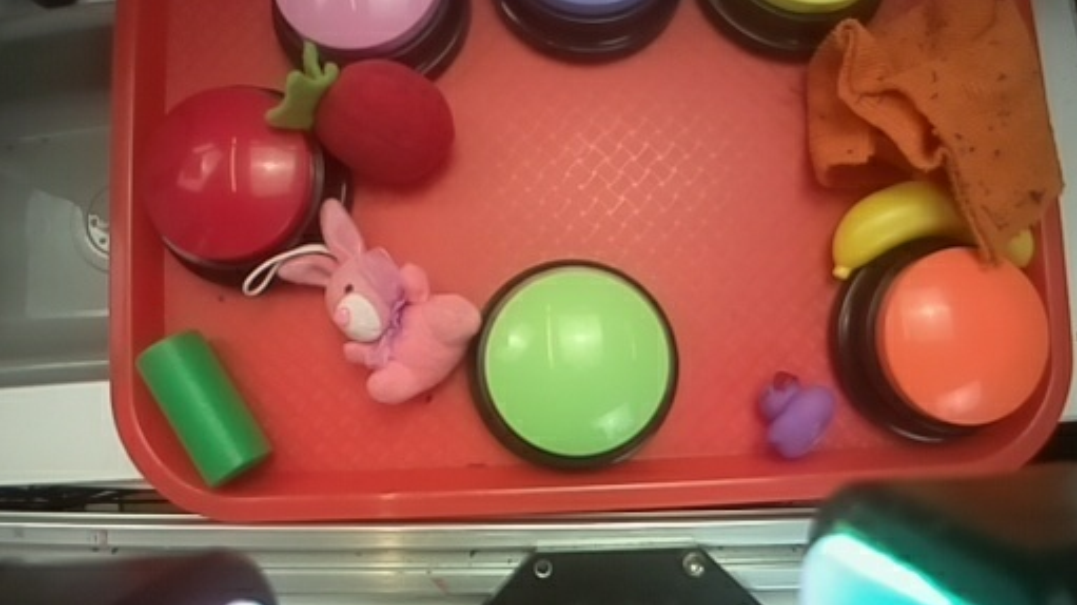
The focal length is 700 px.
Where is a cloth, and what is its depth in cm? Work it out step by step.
Position in the image: (947, 91)
Endpoints: (811, 149), (1045, 106)
Span in pixels = sqrt((1045 - 811)**2 + (149 - 106)**2) = 238 px
Physical span ~ 9.5 cm
Distance = focal length * physical span / span in pixels = 700 * 9.5 / 238 = 27.9 cm
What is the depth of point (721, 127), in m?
0.310
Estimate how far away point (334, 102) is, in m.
0.271
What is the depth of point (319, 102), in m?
0.273
